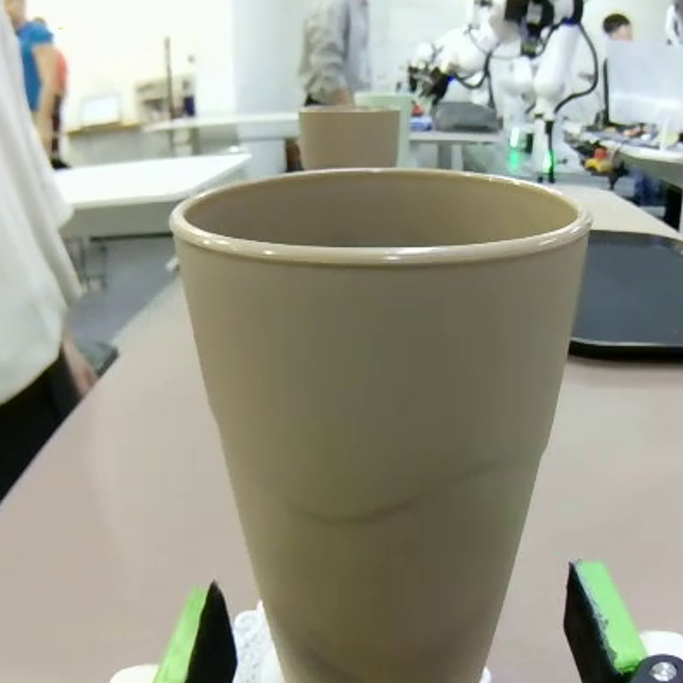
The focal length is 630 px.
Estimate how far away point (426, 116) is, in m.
2.345
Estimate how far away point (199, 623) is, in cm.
11.2
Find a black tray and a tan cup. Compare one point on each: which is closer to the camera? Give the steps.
Black tray: at (661, 300), depth ~ 53.4 cm
Tan cup: at (341, 137), depth ~ 47.2 cm
Compare the depths: 47.2 < 53.4
Closer to the camera: tan cup
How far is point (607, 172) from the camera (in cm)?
214.6
